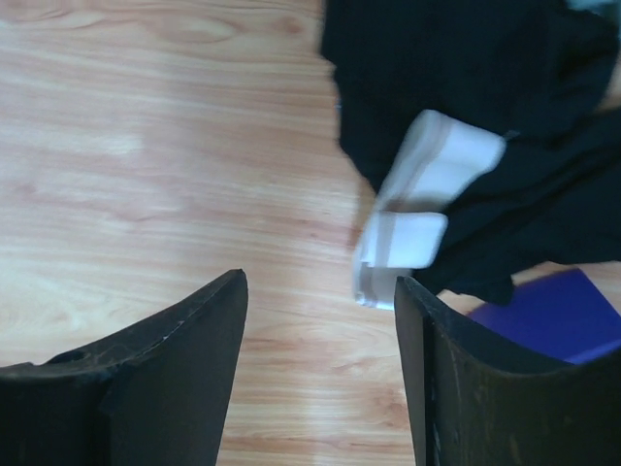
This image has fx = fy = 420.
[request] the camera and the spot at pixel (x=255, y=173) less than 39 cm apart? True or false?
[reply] true
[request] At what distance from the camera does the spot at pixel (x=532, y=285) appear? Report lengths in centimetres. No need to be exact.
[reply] 27
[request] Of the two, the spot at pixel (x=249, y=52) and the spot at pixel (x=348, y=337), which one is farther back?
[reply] spot at pixel (x=348, y=337)
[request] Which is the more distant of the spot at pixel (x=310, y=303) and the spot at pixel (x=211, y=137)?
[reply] spot at pixel (x=310, y=303)
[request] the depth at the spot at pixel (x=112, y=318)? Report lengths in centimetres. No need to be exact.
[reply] 29
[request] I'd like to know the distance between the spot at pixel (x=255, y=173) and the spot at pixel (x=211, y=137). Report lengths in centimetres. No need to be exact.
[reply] 3
